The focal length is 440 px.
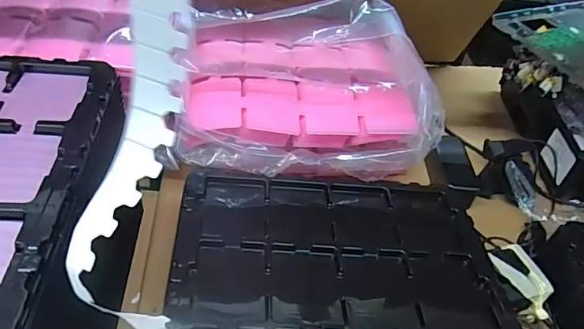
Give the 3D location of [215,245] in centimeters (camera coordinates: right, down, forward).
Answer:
(-8.8, 9.4, 50.3)

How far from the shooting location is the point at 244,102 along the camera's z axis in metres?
0.613

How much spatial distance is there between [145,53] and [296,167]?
367mm

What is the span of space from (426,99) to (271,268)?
0.331 metres

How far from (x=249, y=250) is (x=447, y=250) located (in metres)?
0.243

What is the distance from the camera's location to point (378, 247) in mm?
536

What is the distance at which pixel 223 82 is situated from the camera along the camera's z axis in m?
0.631

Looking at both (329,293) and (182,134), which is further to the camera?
(182,134)

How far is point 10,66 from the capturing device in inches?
18.40

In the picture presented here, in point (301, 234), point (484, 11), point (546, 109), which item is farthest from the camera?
point (484, 11)

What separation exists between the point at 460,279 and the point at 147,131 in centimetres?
41.8

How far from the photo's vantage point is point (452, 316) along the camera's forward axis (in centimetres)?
47.9

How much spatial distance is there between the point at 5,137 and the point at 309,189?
358mm

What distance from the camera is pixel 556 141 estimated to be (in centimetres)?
76.2

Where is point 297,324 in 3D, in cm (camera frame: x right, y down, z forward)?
(0.5, 16.4, 45.0)

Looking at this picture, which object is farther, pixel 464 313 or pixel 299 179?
pixel 299 179

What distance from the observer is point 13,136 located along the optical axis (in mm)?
403

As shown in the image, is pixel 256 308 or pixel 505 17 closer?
pixel 256 308

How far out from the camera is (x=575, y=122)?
75.6 centimetres

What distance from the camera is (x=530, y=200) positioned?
71.6 cm

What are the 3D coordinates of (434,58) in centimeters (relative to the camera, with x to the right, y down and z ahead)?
(30.9, -23.0, 98.6)

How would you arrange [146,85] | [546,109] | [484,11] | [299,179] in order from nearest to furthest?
[146,85] → [299,179] → [546,109] → [484,11]

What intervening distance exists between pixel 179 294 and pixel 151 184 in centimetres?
27.7
